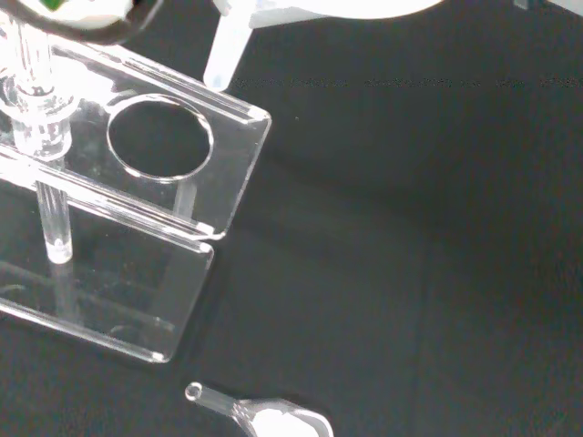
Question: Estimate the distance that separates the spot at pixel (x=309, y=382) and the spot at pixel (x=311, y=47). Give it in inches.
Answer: 13.3 in

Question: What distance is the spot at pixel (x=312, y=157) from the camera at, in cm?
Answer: 50.8 cm

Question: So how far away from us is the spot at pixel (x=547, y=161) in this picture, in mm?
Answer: 601 mm

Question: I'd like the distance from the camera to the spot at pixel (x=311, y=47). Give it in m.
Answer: 0.573 m

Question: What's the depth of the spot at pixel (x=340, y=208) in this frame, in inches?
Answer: 19.3 in

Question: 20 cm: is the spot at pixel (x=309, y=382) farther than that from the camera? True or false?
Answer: True

